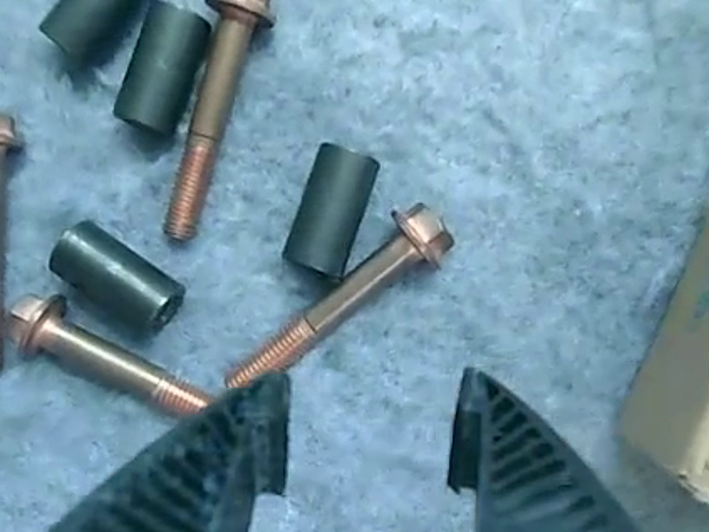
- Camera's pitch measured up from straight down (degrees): 4
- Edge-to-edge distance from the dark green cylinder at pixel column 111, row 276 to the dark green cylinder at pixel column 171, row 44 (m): 0.029
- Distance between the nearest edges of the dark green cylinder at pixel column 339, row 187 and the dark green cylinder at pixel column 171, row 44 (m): 0.039
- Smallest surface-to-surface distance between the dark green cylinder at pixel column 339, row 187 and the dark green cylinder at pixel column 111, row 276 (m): 0.030
